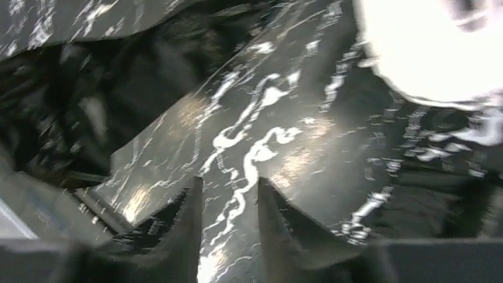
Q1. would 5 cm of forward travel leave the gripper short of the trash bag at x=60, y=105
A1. Yes

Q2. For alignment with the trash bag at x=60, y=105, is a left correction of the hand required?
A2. Yes

